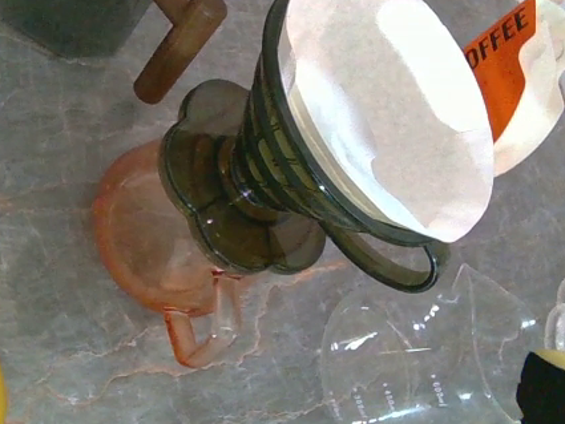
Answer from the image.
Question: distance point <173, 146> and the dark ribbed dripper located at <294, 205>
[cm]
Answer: 6.1 cm

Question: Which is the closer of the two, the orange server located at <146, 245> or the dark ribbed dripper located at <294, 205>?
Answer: the dark ribbed dripper

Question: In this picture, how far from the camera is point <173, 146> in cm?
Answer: 21.5 cm

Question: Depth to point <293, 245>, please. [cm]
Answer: 24.1 cm

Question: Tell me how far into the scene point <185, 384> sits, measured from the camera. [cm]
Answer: 28.6 cm

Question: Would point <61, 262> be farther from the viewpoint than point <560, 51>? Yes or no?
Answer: no

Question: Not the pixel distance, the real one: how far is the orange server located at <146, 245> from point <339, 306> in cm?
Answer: 17.3 cm

